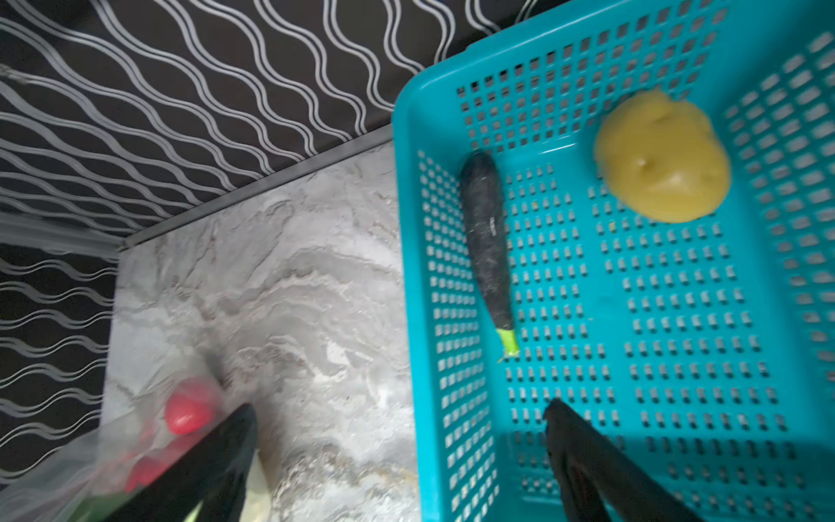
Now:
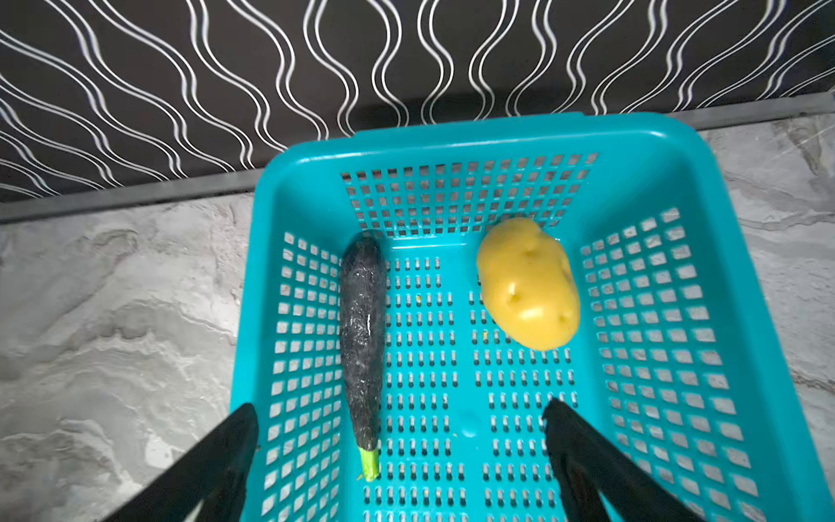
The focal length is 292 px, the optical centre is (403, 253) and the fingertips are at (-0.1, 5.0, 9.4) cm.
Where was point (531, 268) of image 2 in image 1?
[663, 133]
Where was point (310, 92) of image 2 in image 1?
[412, 41]
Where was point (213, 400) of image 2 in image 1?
[368, 313]
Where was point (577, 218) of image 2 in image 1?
[713, 80]
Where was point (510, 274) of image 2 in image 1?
[638, 149]
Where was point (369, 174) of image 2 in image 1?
[482, 83]
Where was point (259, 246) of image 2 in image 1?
[404, 163]
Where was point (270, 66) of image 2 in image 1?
[380, 25]
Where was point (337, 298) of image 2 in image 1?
[460, 213]
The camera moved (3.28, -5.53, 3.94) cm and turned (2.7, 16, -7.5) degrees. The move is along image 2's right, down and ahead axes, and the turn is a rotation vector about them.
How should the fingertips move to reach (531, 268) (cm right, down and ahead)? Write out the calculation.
Same point in image 1: (663, 133)
Lens distortion: small, but non-square pixels can throw off triangulation
Estimated depth ≈ 20.4 cm
Right of the camera = (x - centre x) * depth / focal length = (531 - 403) * 20.4 / 292 = 8.9 cm
Down from the camera = (y - centre y) * depth / focal length = (268 - 253) * 20.4 / 292 = 1.0 cm
Offset = (right, down, depth) - fingertips = (8.9, 1.0, 20.4) - (-0.1, 5.0, 9.4) = (9.0, -4.0, 11.0) cm
Between the fingers? no
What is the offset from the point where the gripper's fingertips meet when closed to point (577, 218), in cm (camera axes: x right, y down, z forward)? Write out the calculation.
Same point in image 1: (713, 80)
Lens distortion: small, but non-square pixels can throw off triangulation
Estimated depth ≈ 23.2 cm
Right of the camera ≈ 13.9 cm
Down from the camera ≈ -2.6 cm
Offset = (right, down, depth) - fingertips = (13.9, -2.6, 23.2) - (-0.1, 5.0, 9.4) = (14.0, -7.6, 13.8) cm
Between the fingers? no
